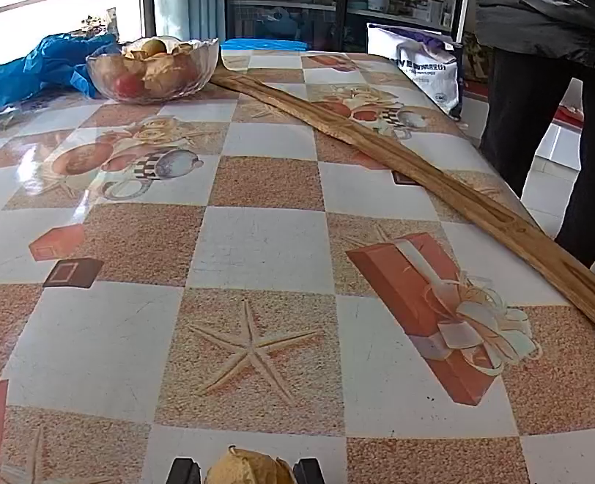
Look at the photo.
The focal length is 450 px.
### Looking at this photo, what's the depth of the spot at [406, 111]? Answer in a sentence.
The camera is 387 mm from the spot at [406, 111].

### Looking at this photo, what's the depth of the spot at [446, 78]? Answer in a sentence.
The camera is 1492 mm from the spot at [446, 78].

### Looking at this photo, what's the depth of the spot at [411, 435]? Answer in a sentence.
The camera is 131 mm from the spot at [411, 435].

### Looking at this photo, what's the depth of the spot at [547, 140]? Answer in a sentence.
The camera is 1750 mm from the spot at [547, 140].

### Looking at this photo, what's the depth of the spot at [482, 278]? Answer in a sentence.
The camera is 201 mm from the spot at [482, 278].

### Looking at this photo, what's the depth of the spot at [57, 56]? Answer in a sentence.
The camera is 413 mm from the spot at [57, 56].

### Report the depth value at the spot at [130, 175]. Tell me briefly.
Somewhere near 258 mm.

